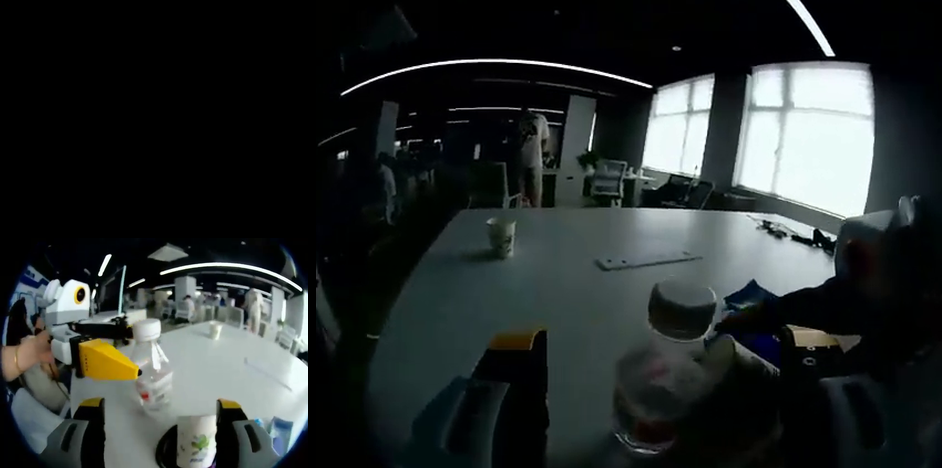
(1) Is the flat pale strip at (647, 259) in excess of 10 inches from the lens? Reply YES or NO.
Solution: YES.
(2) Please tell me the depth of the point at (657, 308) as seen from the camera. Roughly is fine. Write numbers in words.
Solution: Four inches.
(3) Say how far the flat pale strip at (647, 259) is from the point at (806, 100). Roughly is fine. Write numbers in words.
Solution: One hundred eight inches.
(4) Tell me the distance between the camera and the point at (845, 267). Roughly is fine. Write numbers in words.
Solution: Four inches.
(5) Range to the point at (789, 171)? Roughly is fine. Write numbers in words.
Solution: Eighty-two inches.
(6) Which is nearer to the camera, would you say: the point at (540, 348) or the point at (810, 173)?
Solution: The point at (540, 348).
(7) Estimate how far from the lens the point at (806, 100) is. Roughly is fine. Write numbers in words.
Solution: Sixty-nine inches.
